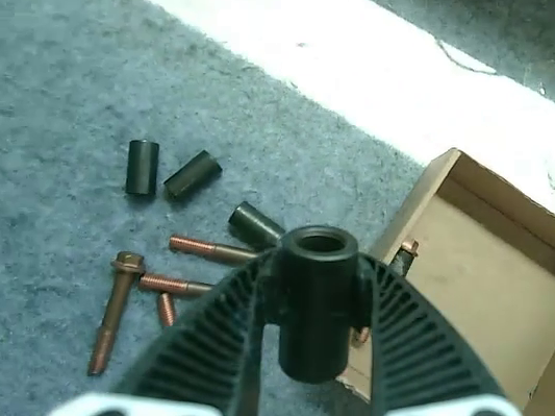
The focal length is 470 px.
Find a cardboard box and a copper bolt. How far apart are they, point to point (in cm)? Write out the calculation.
Cardboard box: pixel (537, 296), depth ≈ 33.0 cm
Copper bolt: pixel (128, 264), depth ≈ 28.4 cm
Offset across the image ≈ 26.8 cm
Depth offset = 33.0 - 28.4 = 4.6 cm
Straight-line distance = √(offset across the image² + depth offset²) = √(26.8² + 4.6²) = 27.2 cm
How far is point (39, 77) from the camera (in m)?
0.308
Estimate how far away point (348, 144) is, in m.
0.330
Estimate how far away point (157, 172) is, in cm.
31.0
